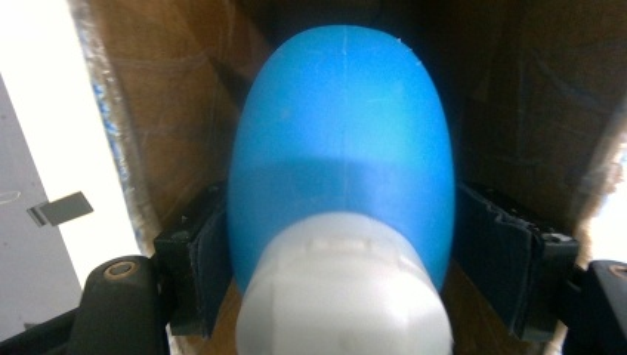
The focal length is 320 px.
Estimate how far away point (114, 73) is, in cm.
6.2
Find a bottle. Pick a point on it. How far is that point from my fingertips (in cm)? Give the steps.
Where the fingertips would meet: at (341, 199), depth: about 11.4 cm
Bottle: at (340, 175), depth: about 5.6 cm
Ahead = object depth - fingertip depth = 5.6 - 11.4 = -5.8 cm
Right of the fingertips: about -0.5 cm
Down from the fingertips: about -0.8 cm
Distance = sqrt(ahead^2 + right^2 + down^2) = sqrt((-5.8)^2 + (-0.5)^2 + (-0.8)^2) = 5.9 cm
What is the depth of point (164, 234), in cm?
6.4
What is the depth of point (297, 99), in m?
0.059
